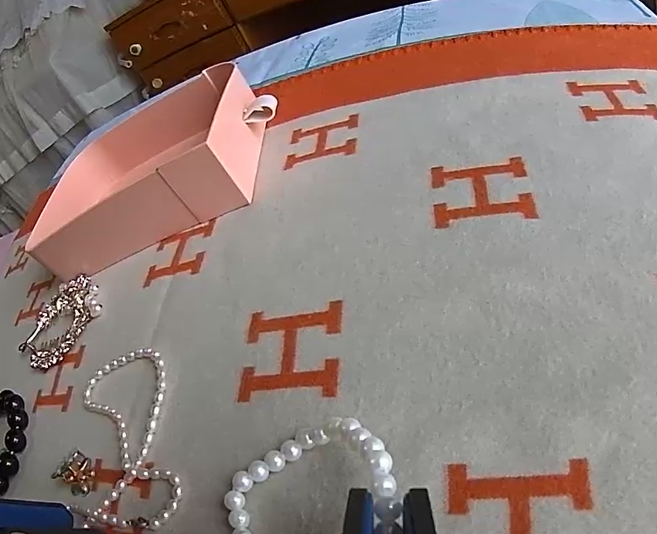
pixel column 651, row 451 camera depth: 11.0 centimetres.
pixel column 600, row 127 depth value: 20.8 centimetres.
deeper object, pixel column 165, row 254 vs pixel column 611, row 396: Pixel column 165, row 254.
nearer of pixel column 98, row 267 and pixel column 634, row 494: Pixel column 634, row 494.
sensor-to-pixel column 107, row 55 distance: 118.9 centimetres.
pixel column 107, row 55 / pixel column 634, row 494 distance: 149.7 centimetres.
